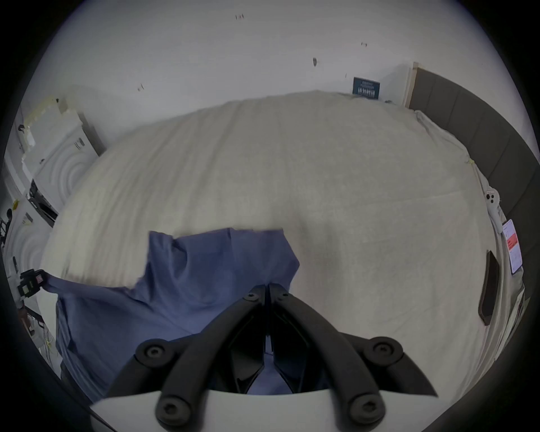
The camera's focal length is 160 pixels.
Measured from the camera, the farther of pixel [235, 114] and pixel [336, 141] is pixel [235, 114].
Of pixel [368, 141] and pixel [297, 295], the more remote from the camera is pixel [368, 141].
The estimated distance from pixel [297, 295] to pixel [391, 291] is 11.6 centimeters.
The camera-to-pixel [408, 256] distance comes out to 15.7 centimeters.
